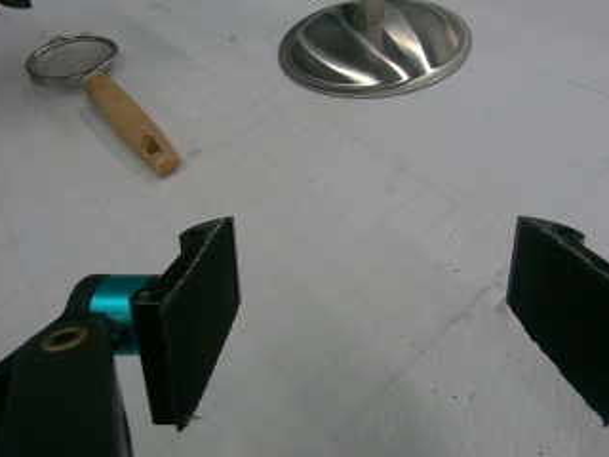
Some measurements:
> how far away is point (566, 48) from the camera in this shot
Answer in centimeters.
Approximately 27.8 cm.
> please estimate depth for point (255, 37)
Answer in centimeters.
Approximately 35.7 cm.
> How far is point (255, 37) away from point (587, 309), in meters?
Approximately 0.349 m.
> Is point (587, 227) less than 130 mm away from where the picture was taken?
No.
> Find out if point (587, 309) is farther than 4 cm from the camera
Yes.
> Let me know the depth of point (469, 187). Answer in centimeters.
Approximately 21.4 cm.
